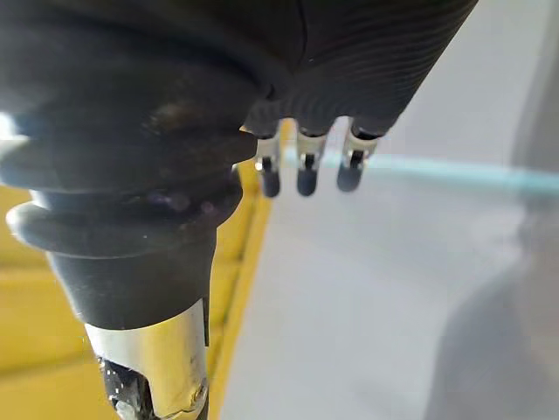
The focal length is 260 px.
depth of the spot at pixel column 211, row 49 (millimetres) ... 51
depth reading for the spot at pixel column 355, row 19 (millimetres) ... 58
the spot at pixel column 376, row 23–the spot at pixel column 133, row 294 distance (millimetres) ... 89
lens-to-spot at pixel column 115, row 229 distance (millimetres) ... 60
